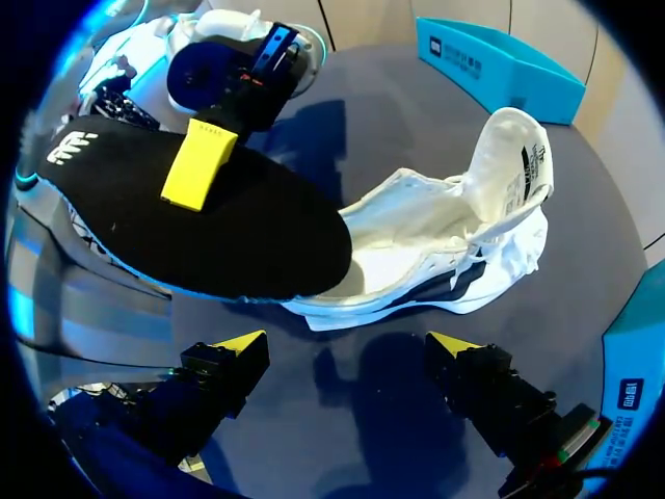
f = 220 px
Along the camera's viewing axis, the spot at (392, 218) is 6.6 inches out.
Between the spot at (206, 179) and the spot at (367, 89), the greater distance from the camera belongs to the spot at (367, 89).
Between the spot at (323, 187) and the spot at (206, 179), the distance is 8.7 inches.
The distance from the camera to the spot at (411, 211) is 6.3 inches.
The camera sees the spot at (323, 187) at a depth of 11.3 inches.
